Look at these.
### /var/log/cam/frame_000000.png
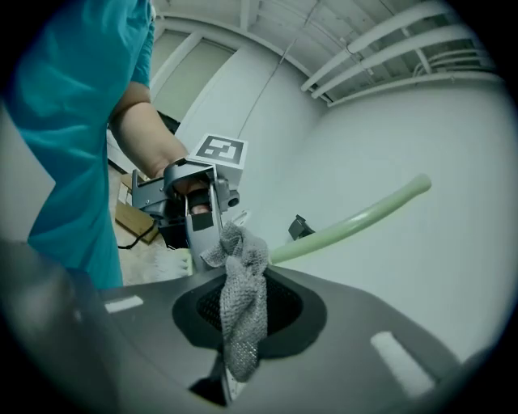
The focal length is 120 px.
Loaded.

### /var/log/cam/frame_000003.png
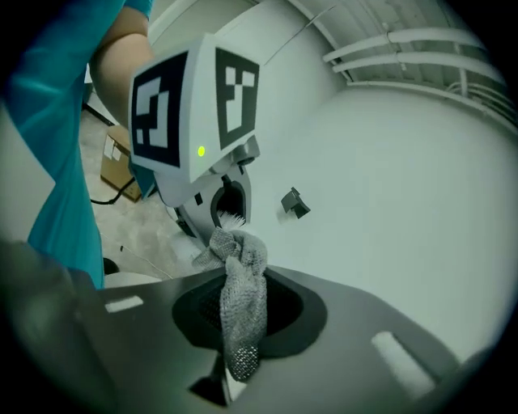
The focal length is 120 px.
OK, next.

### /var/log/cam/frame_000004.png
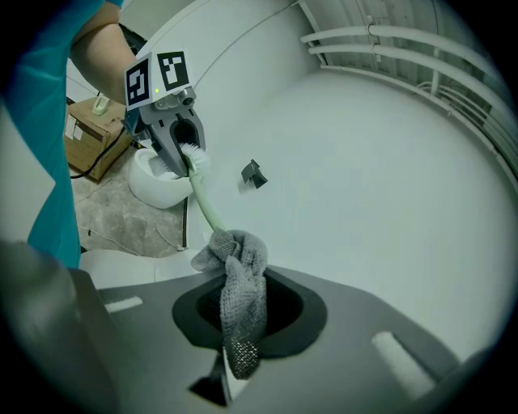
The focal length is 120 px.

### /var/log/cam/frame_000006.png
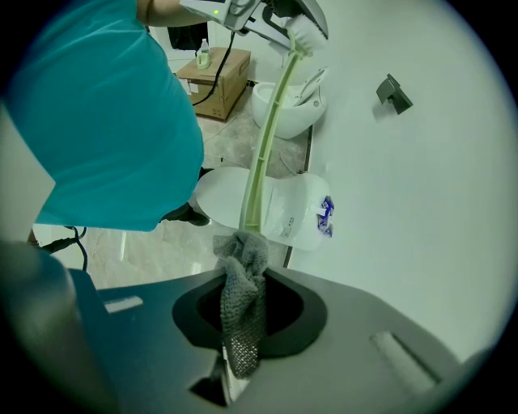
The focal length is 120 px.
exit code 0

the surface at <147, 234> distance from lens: 94.4 cm
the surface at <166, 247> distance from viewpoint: 96.8 cm
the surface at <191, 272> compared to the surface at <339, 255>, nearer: the surface at <339, 255>
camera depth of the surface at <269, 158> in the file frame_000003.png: 147.5 cm
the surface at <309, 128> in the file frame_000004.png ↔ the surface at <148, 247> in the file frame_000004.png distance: 161.5 cm
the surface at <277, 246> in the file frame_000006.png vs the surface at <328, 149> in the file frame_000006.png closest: the surface at <328, 149> in the file frame_000006.png
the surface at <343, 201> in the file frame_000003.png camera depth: 58.6 cm
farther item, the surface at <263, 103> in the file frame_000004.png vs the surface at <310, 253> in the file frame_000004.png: the surface at <263, 103> in the file frame_000004.png
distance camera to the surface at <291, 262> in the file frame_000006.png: 100.2 cm
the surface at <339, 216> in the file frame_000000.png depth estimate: 63.6 cm
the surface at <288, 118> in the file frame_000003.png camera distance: 131.3 cm
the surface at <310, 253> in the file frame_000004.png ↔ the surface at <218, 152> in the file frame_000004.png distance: 144.1 cm
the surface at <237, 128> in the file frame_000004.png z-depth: 141.9 cm
